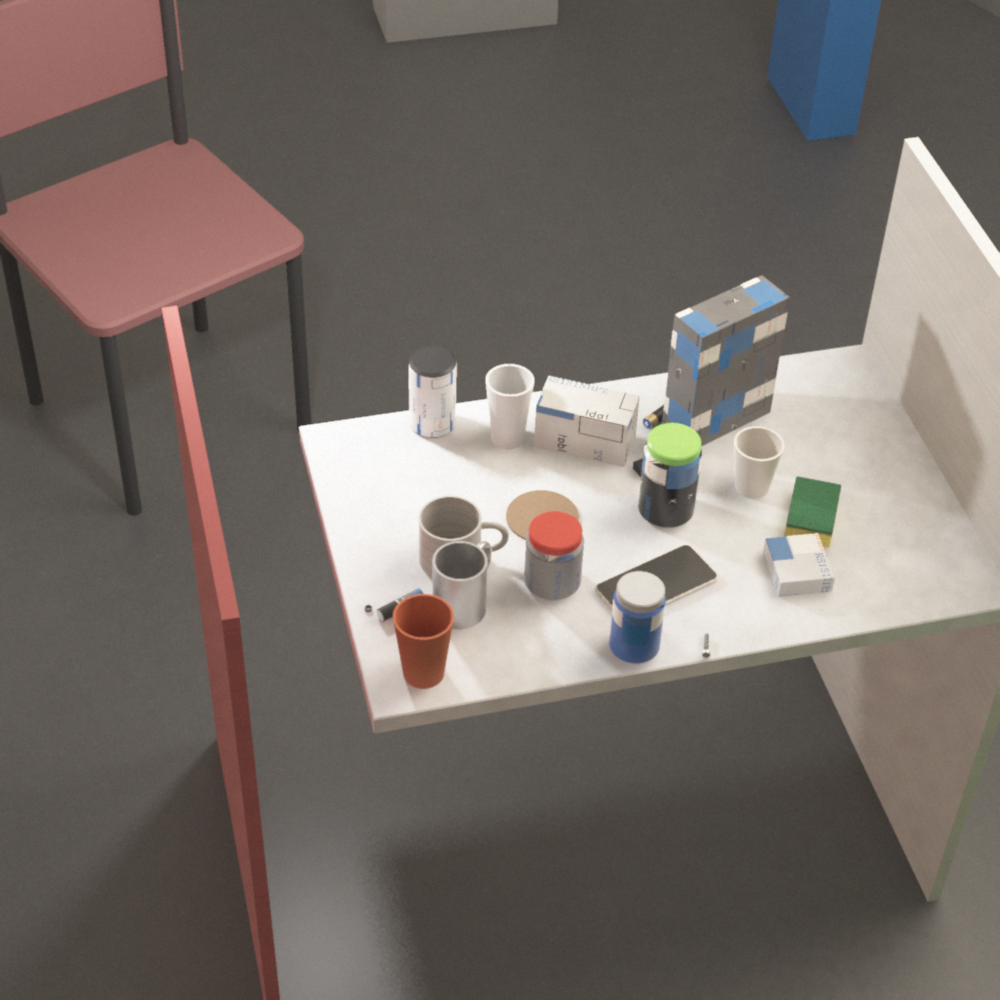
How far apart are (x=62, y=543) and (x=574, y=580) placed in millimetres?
1352

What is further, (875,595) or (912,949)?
(912,949)

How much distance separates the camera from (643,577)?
2389 millimetres

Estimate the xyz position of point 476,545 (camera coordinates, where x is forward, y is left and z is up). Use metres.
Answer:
(2.448, 0.030, -0.058)

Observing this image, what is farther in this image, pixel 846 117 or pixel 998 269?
pixel 846 117

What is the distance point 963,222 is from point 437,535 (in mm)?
811

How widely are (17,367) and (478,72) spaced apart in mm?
1452

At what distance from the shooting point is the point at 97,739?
318.4 centimetres

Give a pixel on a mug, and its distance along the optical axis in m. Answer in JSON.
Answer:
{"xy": [451, 527], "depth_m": 2.571}

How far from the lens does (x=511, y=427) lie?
2.676 meters

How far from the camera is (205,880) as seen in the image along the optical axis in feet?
9.820

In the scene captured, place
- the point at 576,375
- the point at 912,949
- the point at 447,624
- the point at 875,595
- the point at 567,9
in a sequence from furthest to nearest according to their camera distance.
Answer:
1. the point at 567,9
2. the point at 576,375
3. the point at 912,949
4. the point at 875,595
5. the point at 447,624

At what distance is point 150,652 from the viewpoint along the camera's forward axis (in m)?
3.321

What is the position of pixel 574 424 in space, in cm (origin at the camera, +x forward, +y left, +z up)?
(266.3, -10.4, 10.5)

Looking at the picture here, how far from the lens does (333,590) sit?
3.435m

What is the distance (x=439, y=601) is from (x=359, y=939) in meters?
0.797

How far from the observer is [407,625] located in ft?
7.822

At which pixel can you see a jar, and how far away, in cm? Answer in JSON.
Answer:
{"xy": [637, 617], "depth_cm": 236.7}

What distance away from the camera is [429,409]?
268.1 centimetres
